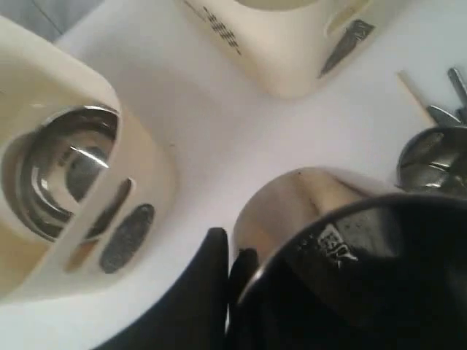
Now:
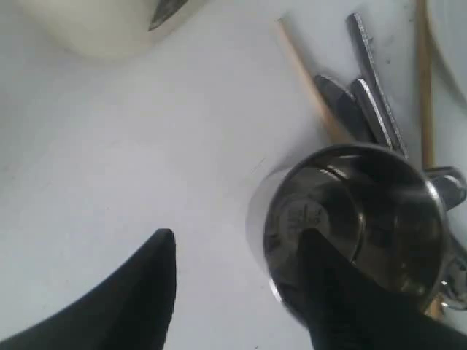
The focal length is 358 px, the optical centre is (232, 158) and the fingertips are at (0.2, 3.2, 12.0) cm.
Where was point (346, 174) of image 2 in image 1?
[449, 164]
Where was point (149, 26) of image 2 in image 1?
[317, 76]
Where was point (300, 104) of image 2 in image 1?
[416, 123]
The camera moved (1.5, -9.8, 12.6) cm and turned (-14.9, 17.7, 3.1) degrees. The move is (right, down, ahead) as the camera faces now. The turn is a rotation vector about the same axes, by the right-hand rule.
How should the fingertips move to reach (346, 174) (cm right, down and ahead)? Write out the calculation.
In image 1: (449, 164)
Lens distortion: small
Without the rotation = (449, 164) rotated by (14.9, -17.7, -3.1) degrees = (320, 66)
Parallax in y = 66 - 174 = -108 px
Pixels from centre = 66 - 158 = -92 px
Depth = (focal length * move down - pixels from centre * move ahead) / parallax = (358 * (-9.8) - (-92) * 12.6) / (-108) = (-3508.4 - (-1159.2)) / (-108) = -2349.2 / (-108) = 21.8 cm
Right of the camera = (x - centre x) * depth / focal length = (346 - 232) * 21.8 / 358 = 6.9 cm
Down from the camera = (y - centre y) * depth / focal length = (174 - 158) * 21.8 / 358 = 1.0 cm
From the fingertips = (right, down, depth) - fingertips = (6.9, 1.0, 21.8) - (0.2, 3.2, 12.0) = (6.7, -2.2, 9.8) cm
If I closed now, would that point be between the fingertips? no
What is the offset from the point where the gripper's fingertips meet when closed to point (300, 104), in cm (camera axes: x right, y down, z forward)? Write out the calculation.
In image 1: (416, 123)
Lens distortion: small
Without the rotation = (416, 123) rotated by (14.9, -17.7, -3.1) degrees = (294, 26)
Parallax in y = 26 - 104 = -78 px
Pixels from centre = 26 - 158 = -132 px
Depth = (focal length * move down - pixels from centre * move ahead) / parallax = (358 * (-9.8) - (-132) * 12.6) / (-78) = (-3508.4 - (-1663.2)) / (-78) = -1845.2 / (-78) = 23.7 cm
Right of the camera = (x - centre x) * depth / focal length = (300 - 232) * 23.7 / 358 = 4.5 cm
Down from the camera = (y - centre y) * depth / focal length = (104 - 158) * 23.7 / 358 = -3.6 cm
From the fingertips = (right, down, depth) - fingertips = (4.5, -3.6, 23.7) - (0.2, 3.2, 12.0) = (4.3, -6.8, 11.7) cm
If I closed now, would that point be between the fingertips? no
